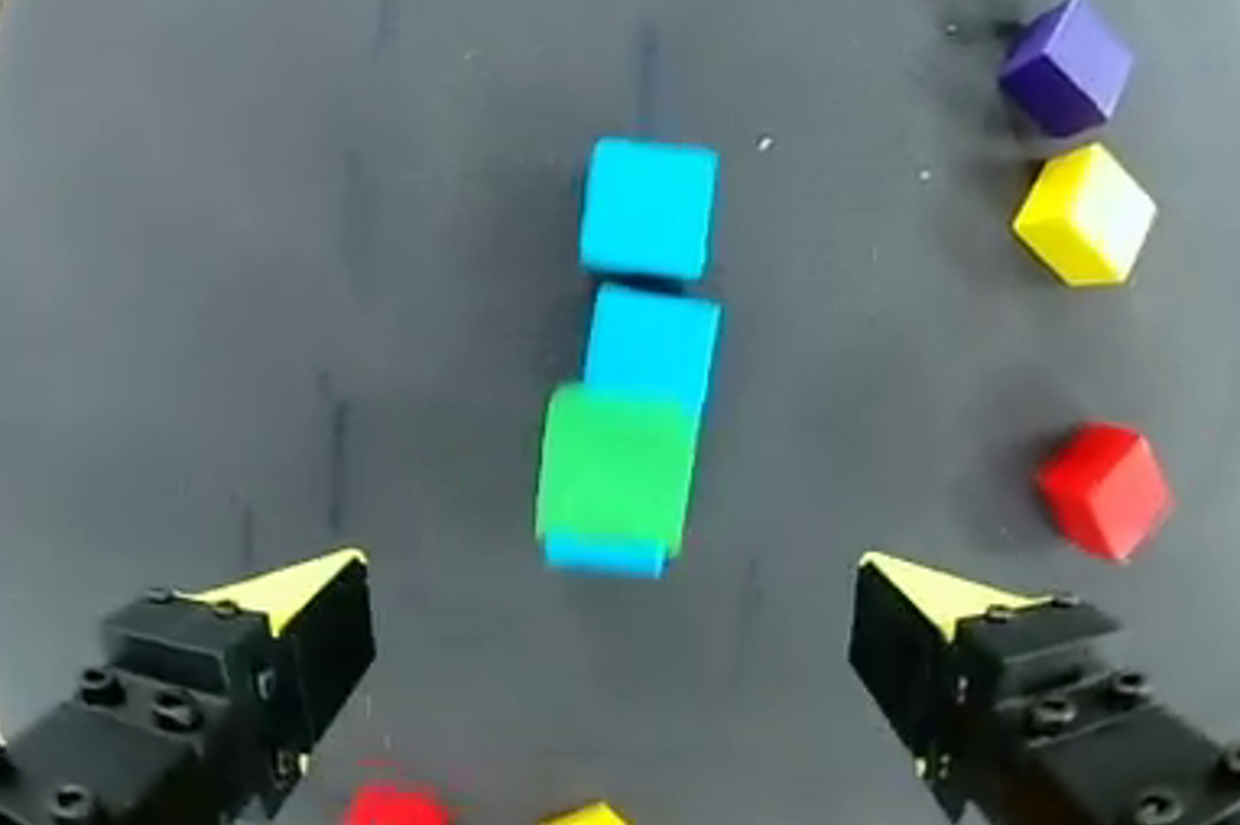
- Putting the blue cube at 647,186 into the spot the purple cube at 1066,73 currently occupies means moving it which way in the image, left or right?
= right
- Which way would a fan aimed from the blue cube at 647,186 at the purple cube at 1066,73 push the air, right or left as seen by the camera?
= right
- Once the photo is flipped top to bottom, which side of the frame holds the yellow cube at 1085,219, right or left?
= right
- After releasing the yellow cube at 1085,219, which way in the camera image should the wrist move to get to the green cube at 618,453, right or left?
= left
